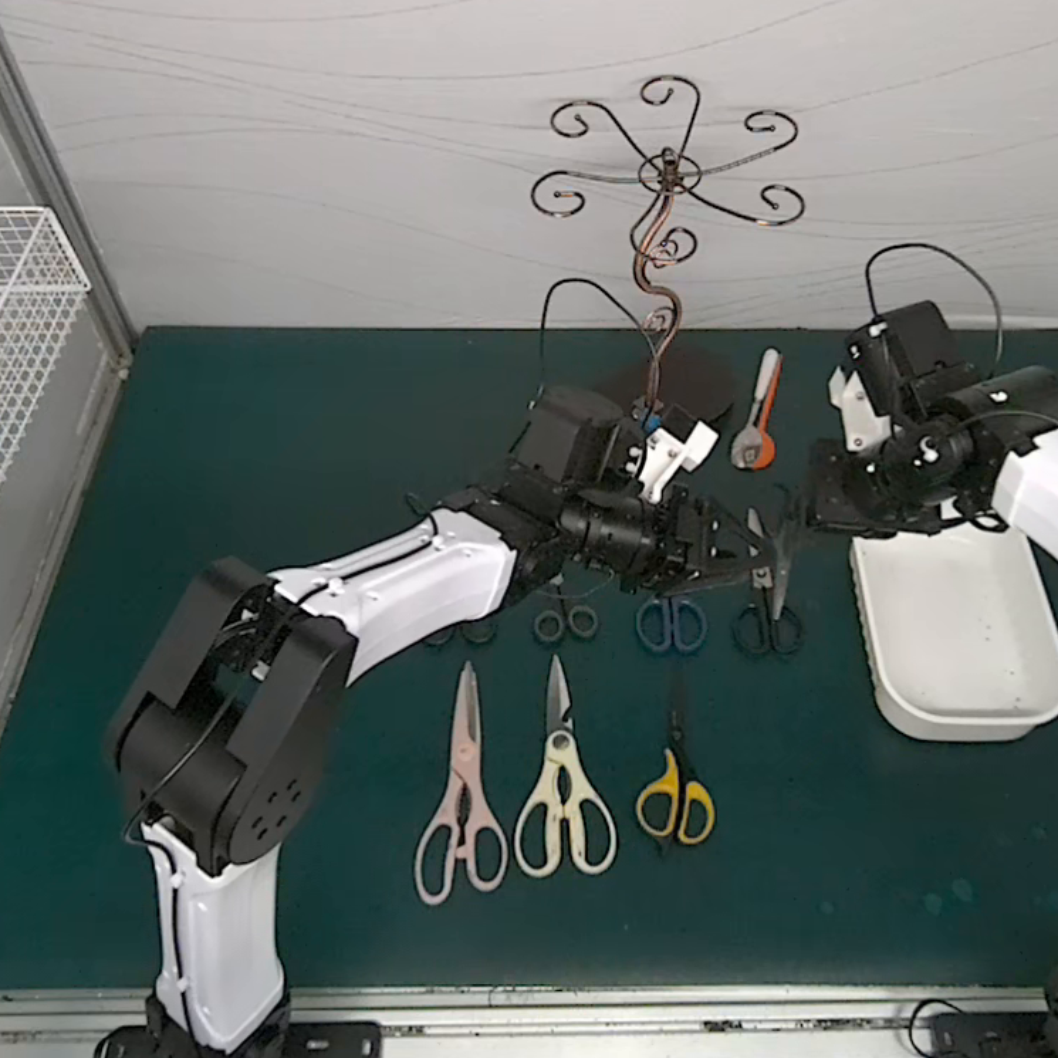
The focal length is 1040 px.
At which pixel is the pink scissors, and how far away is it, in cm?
(472, 834), 86.3 cm
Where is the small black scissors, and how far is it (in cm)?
(584, 621), 99.0 cm
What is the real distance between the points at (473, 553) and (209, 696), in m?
0.185
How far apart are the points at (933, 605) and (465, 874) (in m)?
0.488
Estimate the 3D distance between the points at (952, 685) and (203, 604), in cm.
69.7
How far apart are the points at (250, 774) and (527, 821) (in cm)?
42.4
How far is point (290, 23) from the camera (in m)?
0.964
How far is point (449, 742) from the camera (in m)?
0.913
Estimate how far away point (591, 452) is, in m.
0.749
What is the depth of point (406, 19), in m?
0.964
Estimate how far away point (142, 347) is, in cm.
125.6
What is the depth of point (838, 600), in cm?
100.3
